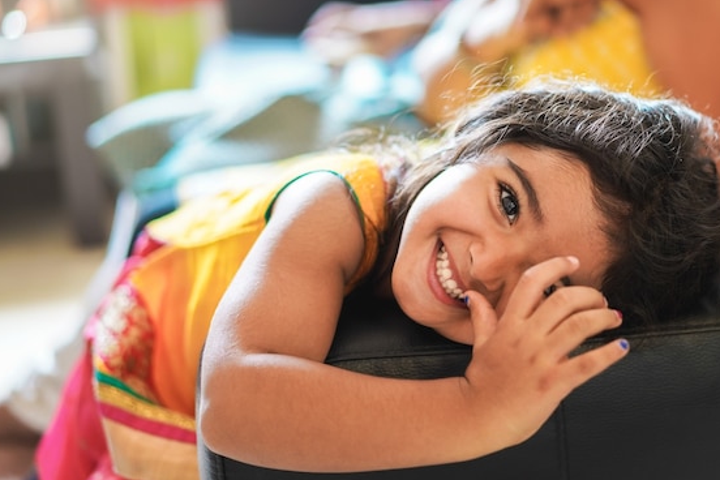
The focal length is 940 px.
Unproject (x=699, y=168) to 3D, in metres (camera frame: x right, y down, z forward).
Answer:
(0.34, -0.07, 0.95)

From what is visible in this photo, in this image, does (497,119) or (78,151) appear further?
(78,151)

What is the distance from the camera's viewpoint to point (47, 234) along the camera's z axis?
275 centimetres

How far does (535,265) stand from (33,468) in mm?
898

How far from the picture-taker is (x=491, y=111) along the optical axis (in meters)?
0.99

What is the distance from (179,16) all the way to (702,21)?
211cm

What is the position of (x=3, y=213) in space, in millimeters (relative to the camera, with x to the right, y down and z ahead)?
(-1107, -83, 2921)

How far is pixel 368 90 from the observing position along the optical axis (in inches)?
70.6

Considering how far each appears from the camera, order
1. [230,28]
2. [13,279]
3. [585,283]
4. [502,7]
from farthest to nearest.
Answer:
[230,28] → [13,279] → [502,7] → [585,283]

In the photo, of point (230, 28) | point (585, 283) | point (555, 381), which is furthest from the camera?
point (230, 28)

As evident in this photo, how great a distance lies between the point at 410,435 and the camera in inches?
28.9

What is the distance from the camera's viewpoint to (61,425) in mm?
1190

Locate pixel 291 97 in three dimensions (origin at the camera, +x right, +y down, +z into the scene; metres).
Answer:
(-0.13, -0.26, 1.73)

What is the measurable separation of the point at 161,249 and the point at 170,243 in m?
0.02

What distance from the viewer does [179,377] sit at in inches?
43.2

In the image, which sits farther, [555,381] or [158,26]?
[158,26]

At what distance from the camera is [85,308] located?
146 cm

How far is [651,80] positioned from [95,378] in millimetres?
889

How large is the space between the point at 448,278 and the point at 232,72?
160 centimetres

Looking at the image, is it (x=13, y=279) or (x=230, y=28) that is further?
(x=230, y=28)

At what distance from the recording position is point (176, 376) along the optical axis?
1.10 metres

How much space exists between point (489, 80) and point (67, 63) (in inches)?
59.7

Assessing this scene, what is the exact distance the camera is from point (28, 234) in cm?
275
